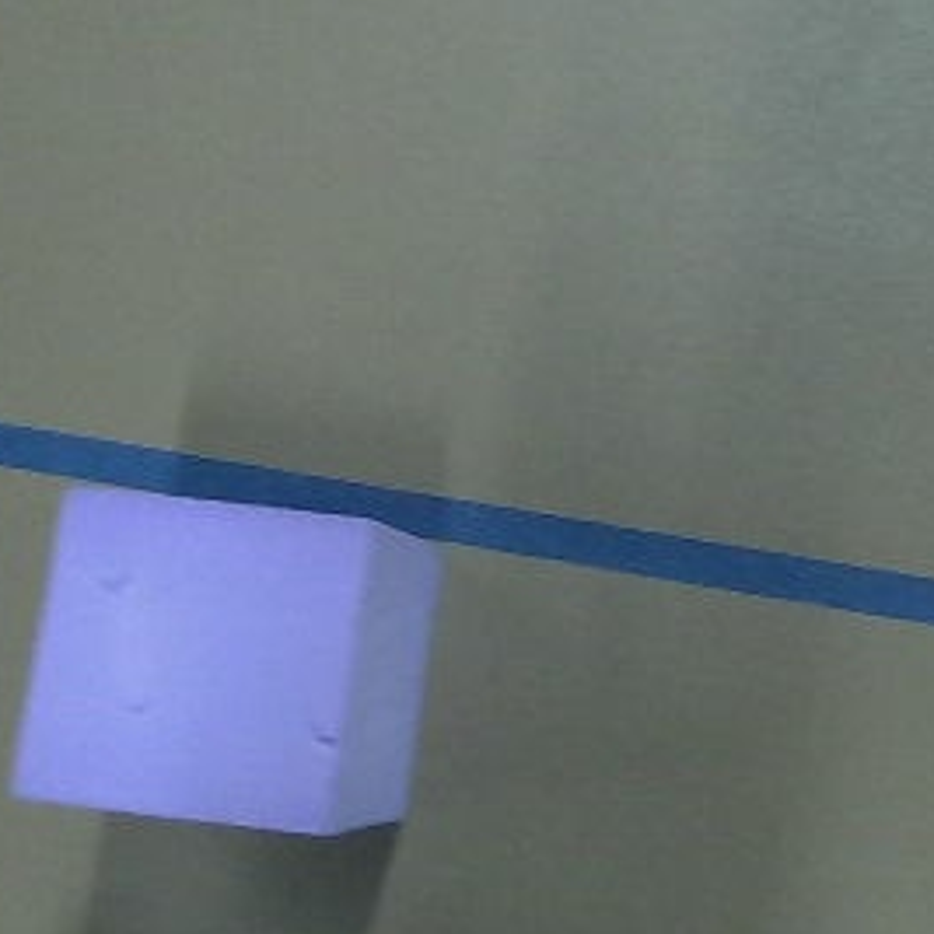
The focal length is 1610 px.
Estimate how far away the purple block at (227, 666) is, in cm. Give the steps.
Real size ≈ 5.8 cm
Edges: (207, 819), (248, 510)
Size in the image = √((248 − 207)² + (819 − 510)²) = 312 px
Depth = focal length × real size / size in the image = 1610 × 5.8 / 312 = 29.9 cm
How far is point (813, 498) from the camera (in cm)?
36.4
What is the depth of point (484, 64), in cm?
37.8
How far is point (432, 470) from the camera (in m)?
0.369
